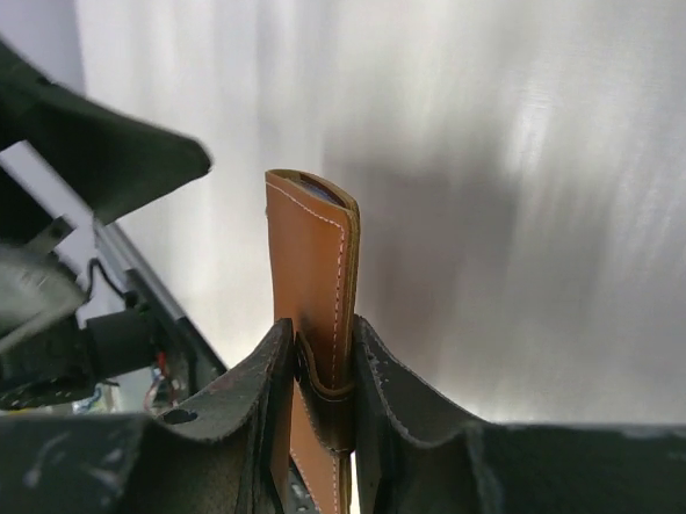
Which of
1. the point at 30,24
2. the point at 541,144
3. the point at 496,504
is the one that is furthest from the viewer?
the point at 30,24

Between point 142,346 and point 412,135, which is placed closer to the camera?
point 412,135

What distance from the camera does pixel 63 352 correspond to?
38.2 cm

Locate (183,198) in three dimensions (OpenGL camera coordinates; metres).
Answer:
(-0.125, 0.045, -0.355)

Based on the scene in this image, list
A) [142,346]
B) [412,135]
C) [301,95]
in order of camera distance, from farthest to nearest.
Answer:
[142,346]
[301,95]
[412,135]

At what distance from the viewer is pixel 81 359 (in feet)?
1.295

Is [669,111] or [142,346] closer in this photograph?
[669,111]

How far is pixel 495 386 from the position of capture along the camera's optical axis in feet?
0.485

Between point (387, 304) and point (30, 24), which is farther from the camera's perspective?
point (30, 24)

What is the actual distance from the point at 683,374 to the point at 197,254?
0.316 m

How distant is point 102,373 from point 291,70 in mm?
349

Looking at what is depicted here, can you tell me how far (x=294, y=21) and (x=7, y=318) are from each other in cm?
16.0

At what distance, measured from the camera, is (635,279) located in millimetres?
109

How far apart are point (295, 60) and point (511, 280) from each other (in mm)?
137

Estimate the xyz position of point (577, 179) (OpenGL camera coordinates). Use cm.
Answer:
(5.9, 2.0, -11.6)

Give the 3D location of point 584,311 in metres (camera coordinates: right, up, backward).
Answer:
(0.064, -0.014, -0.120)

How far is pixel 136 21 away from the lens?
1.224ft

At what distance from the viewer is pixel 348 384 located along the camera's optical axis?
0.379ft

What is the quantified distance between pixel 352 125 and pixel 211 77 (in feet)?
0.456

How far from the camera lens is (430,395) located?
0.282ft

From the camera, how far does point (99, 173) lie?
0.202 meters

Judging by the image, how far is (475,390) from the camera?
15.5cm

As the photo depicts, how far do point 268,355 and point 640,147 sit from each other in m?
0.098
